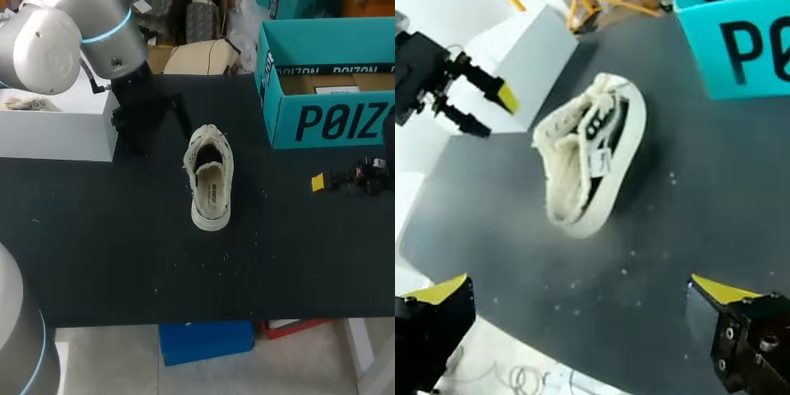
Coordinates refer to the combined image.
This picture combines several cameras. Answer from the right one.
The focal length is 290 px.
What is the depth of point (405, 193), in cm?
127.3
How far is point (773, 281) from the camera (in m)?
0.230
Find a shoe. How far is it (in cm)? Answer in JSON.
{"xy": [588, 149], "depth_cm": 35.9}
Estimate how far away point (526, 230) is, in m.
0.455
